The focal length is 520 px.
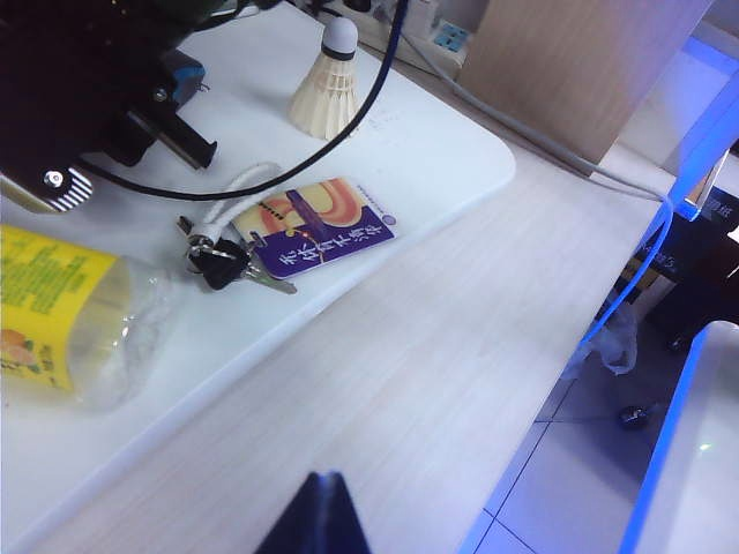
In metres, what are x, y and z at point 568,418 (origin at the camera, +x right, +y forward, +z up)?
(0.470, 1.307, -0.348)

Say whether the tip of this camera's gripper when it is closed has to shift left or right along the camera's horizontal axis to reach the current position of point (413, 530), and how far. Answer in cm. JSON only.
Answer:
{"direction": "right", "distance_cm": 2.9}

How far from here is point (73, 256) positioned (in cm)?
22.7

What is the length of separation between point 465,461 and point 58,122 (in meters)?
0.292

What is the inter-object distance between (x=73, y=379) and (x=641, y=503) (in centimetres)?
38.0

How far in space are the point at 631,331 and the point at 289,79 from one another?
1.191 metres

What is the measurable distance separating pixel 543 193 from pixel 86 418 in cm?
48.1

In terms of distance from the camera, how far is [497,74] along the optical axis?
62.1 cm

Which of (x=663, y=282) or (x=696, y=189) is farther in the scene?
(x=663, y=282)

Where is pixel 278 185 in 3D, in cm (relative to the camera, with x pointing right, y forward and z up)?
(-7.2, 37.7, 6.7)

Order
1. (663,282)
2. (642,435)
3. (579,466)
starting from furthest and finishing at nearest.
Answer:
(663,282) > (642,435) > (579,466)

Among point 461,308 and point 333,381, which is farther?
point 461,308

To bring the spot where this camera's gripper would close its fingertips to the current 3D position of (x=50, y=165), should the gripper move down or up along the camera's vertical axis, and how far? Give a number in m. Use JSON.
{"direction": "up", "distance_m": 0.087}

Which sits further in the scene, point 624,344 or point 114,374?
point 624,344

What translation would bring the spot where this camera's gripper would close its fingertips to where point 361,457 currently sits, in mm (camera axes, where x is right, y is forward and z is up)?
(-2, 229, -73)

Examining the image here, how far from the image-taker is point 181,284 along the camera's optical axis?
11.86 inches

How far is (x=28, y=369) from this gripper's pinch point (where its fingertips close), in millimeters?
185

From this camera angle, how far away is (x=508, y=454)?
1.155ft

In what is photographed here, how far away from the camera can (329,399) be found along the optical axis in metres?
0.343

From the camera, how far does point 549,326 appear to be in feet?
1.453

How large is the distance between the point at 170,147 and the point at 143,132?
0.057 feet

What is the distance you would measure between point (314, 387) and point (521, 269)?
0.233m

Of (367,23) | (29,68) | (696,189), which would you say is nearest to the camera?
(29,68)

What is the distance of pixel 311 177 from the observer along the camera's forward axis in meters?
0.394

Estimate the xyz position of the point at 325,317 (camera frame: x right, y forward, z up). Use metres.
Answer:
(-0.040, 0.383, -0.029)

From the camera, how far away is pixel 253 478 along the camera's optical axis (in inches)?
11.74

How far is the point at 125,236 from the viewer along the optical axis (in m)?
0.313
